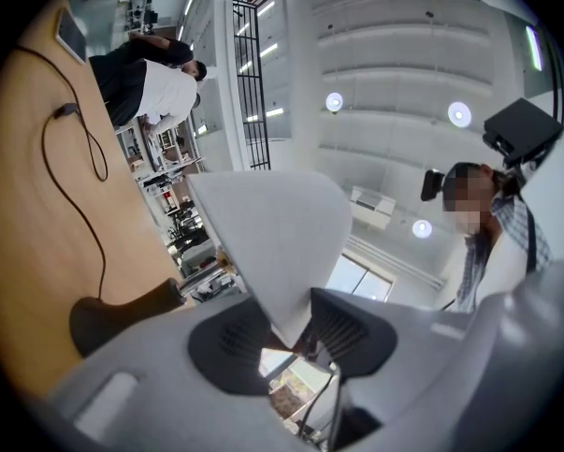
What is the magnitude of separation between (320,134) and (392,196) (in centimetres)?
293.6

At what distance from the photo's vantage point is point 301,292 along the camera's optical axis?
10.6cm

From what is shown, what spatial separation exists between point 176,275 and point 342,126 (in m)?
4.837

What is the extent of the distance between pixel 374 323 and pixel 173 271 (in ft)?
2.210

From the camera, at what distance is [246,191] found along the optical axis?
99 mm

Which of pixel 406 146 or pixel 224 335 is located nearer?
pixel 224 335

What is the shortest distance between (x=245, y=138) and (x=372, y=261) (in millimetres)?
4875

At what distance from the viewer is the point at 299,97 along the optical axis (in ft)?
11.356

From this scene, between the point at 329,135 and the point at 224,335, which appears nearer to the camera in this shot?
the point at 224,335

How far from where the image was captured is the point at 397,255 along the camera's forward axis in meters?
3.332

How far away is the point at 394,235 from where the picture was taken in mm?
3683

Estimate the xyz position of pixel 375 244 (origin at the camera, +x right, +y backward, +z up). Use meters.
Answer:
(2.785, -3.728, -0.576)

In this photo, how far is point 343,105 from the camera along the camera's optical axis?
3047mm

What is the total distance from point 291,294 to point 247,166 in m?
3.820

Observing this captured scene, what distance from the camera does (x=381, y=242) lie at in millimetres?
3751

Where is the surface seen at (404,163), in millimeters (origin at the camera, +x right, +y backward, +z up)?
(3172, -2743, 1607)

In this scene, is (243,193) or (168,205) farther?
(168,205)

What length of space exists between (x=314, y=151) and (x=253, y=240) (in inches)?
203.15

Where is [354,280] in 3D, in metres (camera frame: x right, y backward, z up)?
(2.095, -3.660, -1.583)

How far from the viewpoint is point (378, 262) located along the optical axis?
362.6 centimetres

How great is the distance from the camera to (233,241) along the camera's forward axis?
84mm

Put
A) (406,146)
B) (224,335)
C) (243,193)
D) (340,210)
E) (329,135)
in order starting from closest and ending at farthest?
(224,335)
(243,193)
(340,210)
(406,146)
(329,135)

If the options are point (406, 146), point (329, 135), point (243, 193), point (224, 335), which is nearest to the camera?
point (224, 335)
